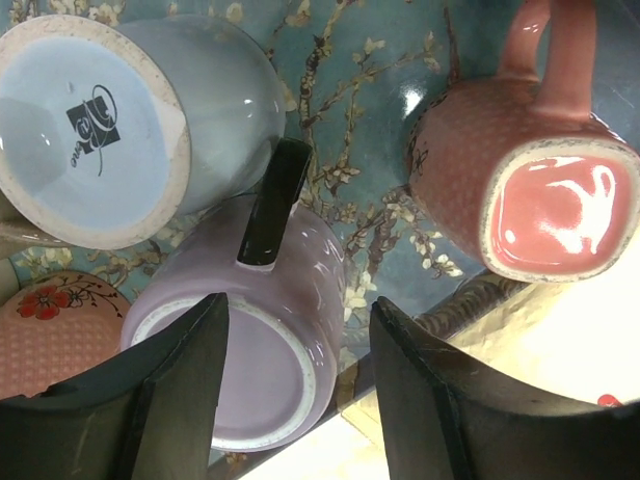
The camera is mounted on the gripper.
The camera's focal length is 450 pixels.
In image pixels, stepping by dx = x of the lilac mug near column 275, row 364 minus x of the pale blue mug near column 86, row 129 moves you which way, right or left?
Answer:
Right.
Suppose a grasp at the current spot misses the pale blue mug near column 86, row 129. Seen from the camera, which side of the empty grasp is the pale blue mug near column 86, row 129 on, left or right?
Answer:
Left.
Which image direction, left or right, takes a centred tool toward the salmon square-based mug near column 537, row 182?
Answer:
Right.
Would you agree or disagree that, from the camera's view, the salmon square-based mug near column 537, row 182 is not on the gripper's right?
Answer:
Disagree.
